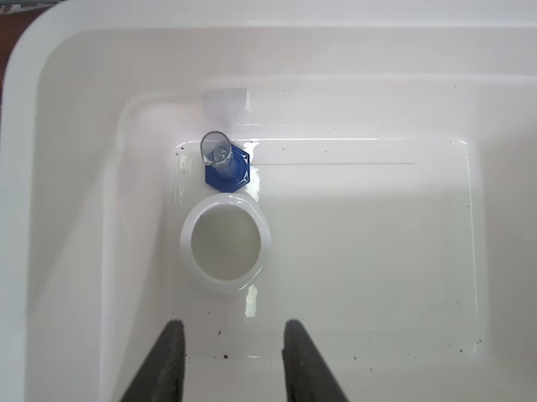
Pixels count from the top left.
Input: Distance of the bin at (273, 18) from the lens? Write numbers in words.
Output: Twelve centimetres.
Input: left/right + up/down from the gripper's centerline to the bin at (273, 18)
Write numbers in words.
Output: Two centimetres right / eight centimetres up.
